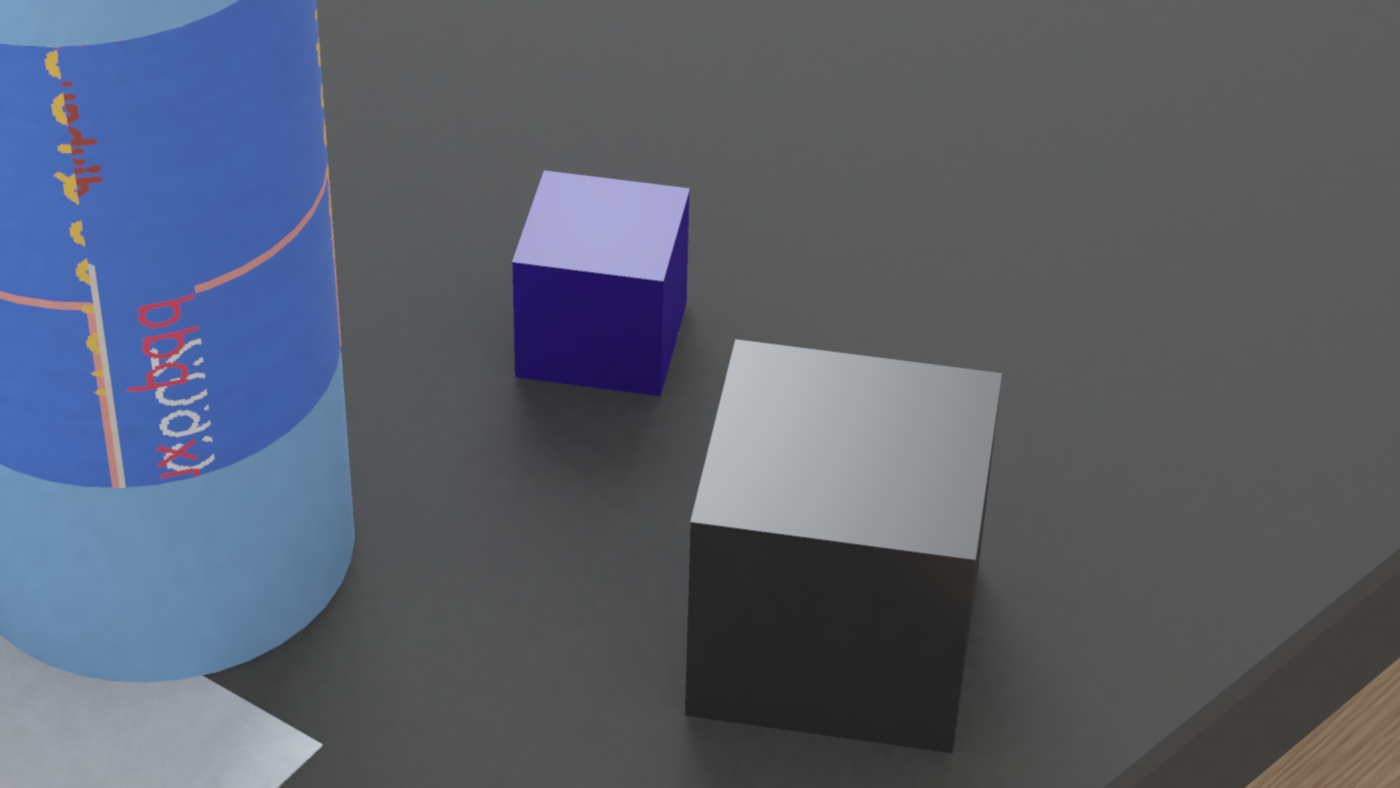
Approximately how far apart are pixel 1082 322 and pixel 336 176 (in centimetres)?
13.7

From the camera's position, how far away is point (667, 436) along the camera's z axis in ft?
1.615

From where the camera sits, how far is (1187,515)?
481 mm

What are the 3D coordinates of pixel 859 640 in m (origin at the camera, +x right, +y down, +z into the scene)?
(0.023, 0.035, 0.429)

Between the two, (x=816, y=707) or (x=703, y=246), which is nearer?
(x=816, y=707)

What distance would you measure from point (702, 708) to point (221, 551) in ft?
0.244

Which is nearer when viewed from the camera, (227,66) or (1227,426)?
(227,66)

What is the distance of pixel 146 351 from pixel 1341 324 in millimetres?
217

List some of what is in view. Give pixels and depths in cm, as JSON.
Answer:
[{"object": "block", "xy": [600, 283], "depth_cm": 48.6}]

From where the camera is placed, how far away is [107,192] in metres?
0.388

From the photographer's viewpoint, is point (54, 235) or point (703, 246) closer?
point (54, 235)

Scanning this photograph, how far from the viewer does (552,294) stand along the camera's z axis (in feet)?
1.604

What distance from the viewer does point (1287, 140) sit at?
1.829ft

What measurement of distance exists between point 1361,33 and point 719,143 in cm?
13.1

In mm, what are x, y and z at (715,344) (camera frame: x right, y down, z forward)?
(3, -8, 510)

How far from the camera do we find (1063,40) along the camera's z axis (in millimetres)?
580

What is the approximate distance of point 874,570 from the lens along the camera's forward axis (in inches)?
16.52

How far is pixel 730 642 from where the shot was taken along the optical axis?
434 millimetres
